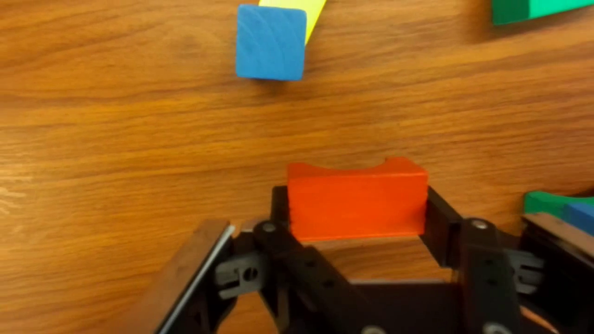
Question: What is the real-world size of the orange-red arch block at its longest? No need to be exact.
Answer: 59 mm

Question: I'd like to know the width of the orange-red arch block. No need to be exact.
Answer: 30 mm

Question: Checking: how far is the orange-red arch block from my camera right now? No need to be exact.
Answer: 145 mm

